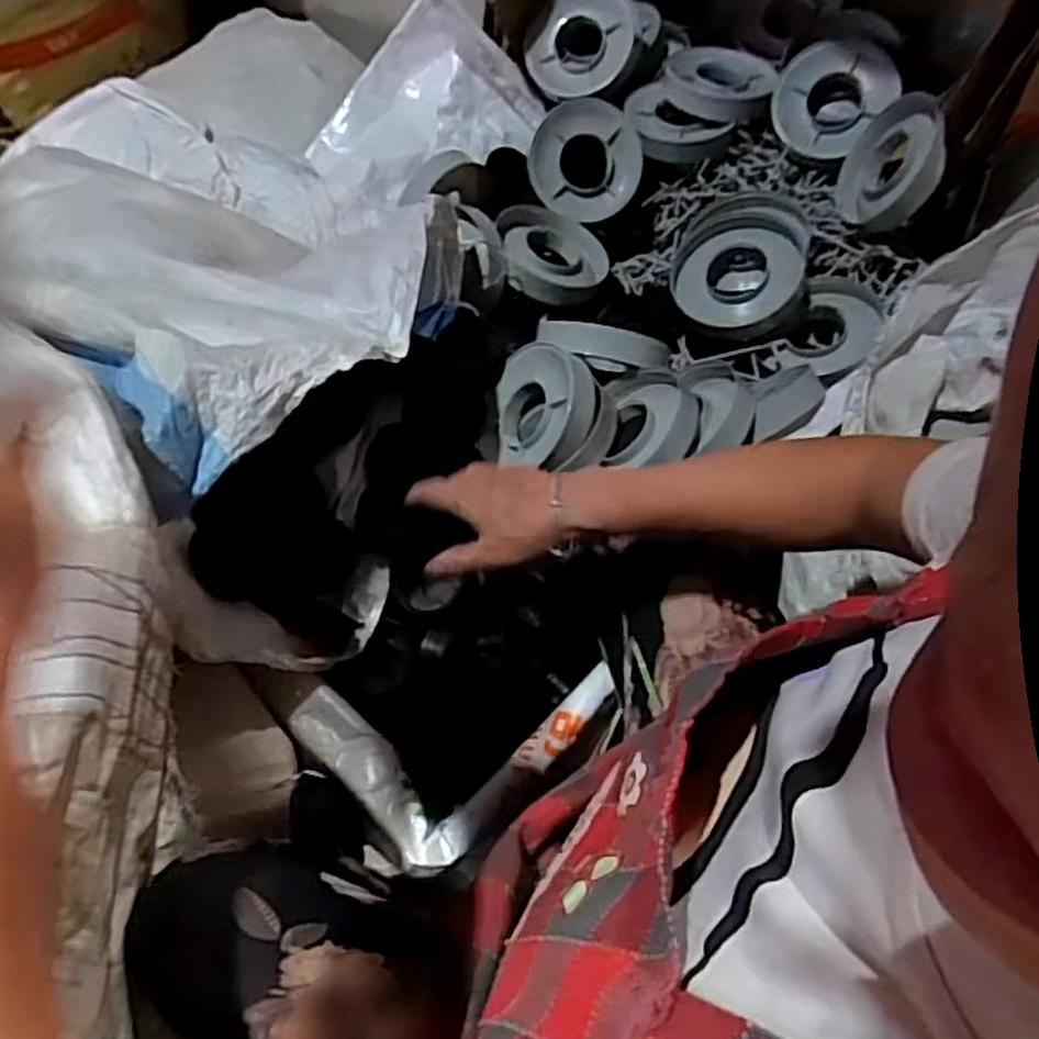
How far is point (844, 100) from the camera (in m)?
1.064
